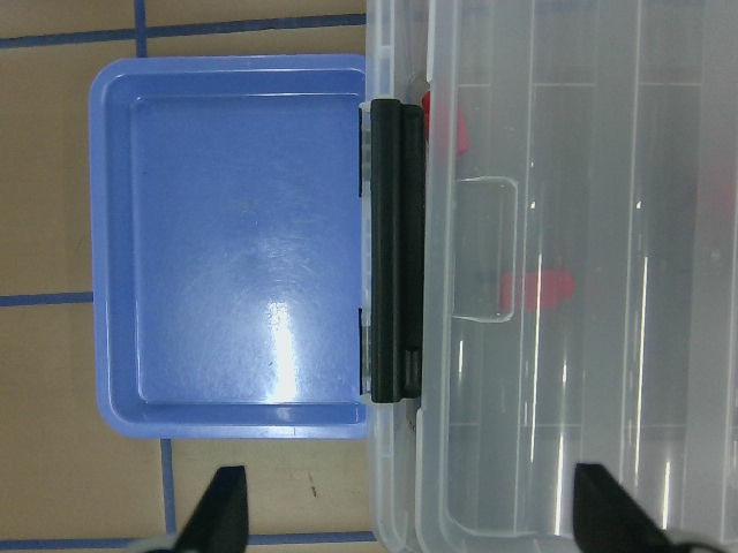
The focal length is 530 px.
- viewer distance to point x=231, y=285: 49.7 cm.
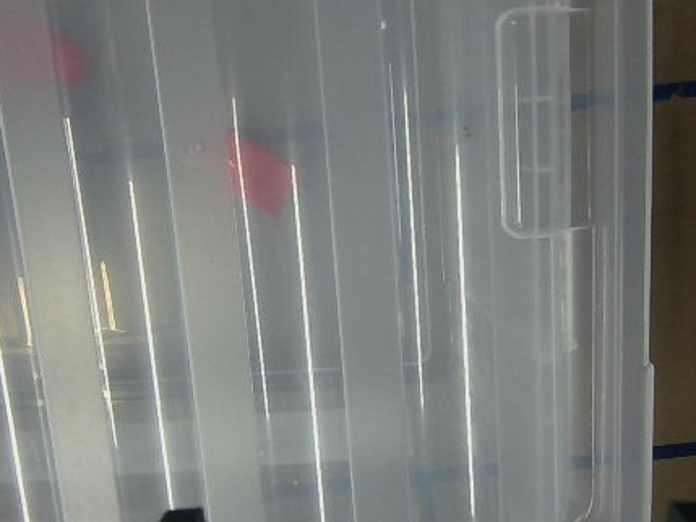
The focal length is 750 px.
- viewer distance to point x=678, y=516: 13.7 cm.
